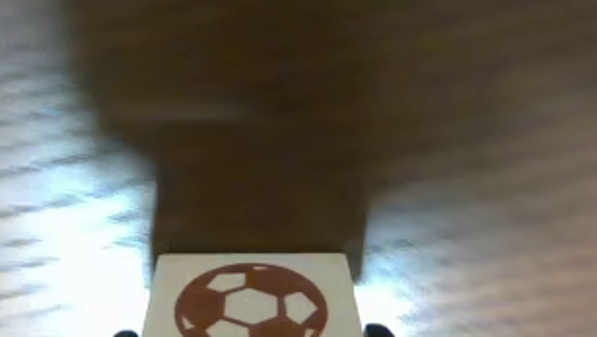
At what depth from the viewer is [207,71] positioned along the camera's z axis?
0.09 metres

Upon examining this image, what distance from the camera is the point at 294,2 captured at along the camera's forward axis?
87 millimetres

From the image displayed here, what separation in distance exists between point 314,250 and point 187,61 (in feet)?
0.12

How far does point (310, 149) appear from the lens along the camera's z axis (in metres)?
0.10

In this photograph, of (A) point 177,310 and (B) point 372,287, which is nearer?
(A) point 177,310

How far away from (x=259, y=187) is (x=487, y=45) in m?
0.04

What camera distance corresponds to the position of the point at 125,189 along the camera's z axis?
9.8 cm

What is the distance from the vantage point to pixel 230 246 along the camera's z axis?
10.3cm

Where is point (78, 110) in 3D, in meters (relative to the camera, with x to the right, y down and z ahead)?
(-0.033, -0.009, 0.091)

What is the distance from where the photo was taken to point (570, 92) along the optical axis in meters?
0.10

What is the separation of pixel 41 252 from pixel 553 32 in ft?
0.28

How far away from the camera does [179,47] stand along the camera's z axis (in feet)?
0.29

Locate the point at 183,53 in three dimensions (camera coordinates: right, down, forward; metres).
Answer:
(-0.016, -0.016, 0.089)

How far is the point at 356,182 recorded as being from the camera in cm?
9.9

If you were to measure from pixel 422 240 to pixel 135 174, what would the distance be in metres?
0.05

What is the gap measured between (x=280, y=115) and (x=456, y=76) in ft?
0.09

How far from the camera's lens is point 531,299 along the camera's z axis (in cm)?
11.1

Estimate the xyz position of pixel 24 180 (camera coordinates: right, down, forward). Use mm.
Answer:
(-43, 2, 96)
